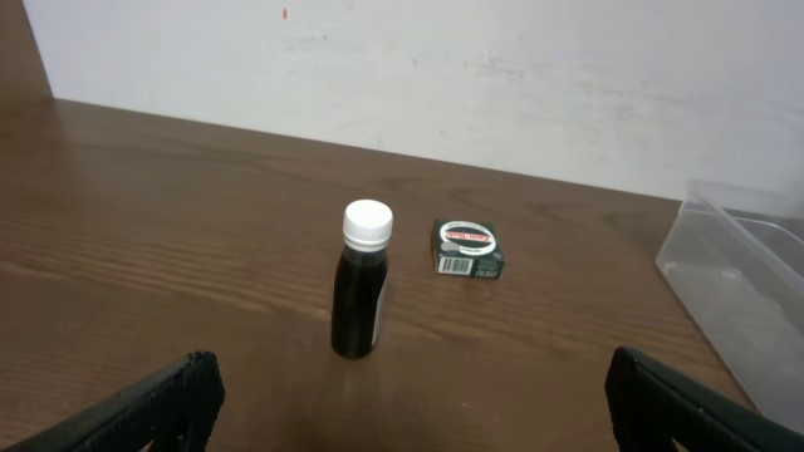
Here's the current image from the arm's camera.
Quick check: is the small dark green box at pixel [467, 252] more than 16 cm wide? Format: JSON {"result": false}
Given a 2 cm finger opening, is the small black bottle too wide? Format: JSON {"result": true}
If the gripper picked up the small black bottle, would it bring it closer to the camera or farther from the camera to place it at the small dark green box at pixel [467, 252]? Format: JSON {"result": "farther"}
